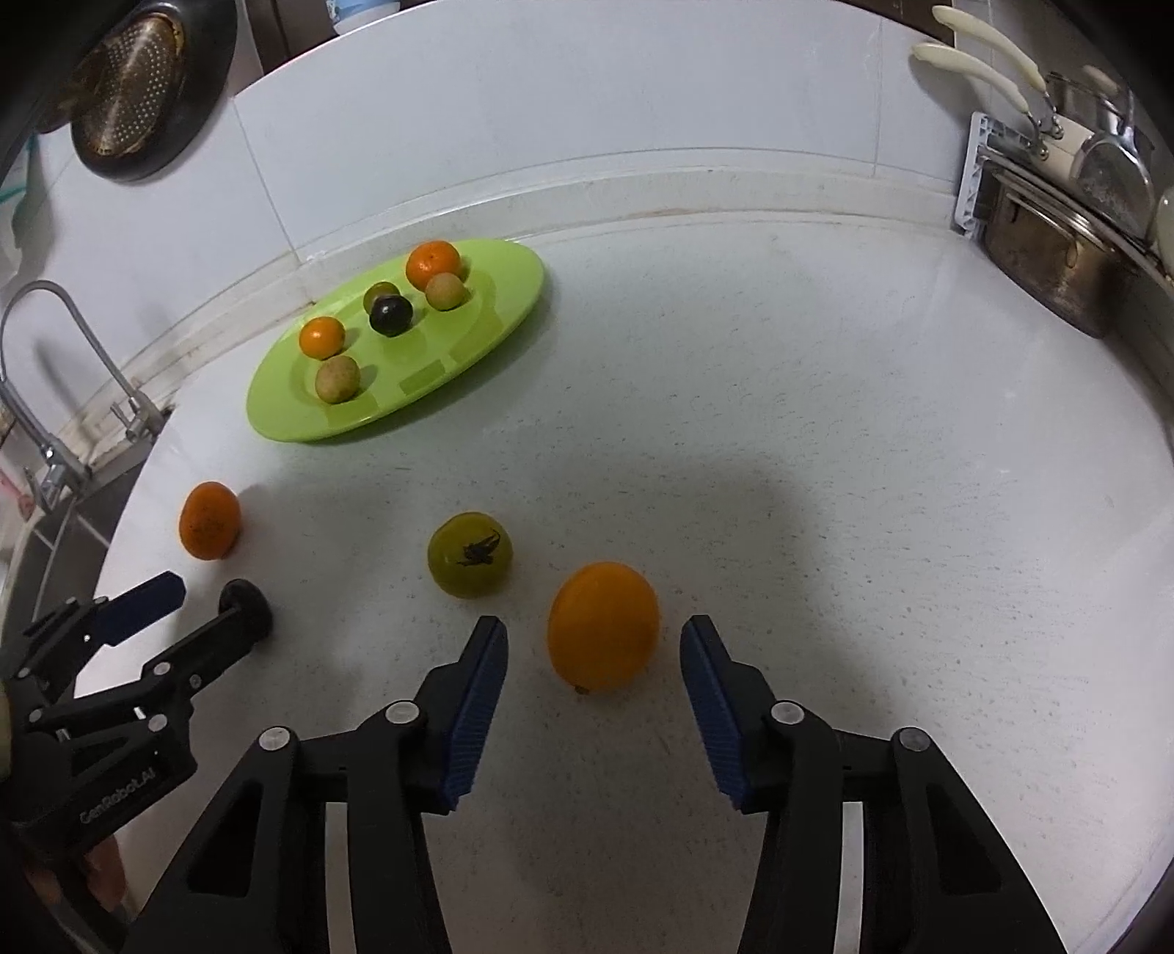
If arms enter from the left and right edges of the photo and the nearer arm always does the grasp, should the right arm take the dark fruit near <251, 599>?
no
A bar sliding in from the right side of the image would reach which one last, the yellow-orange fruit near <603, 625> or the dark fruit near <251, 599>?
the dark fruit
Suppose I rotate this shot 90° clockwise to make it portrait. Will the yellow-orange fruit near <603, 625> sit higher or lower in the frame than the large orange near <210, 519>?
lower
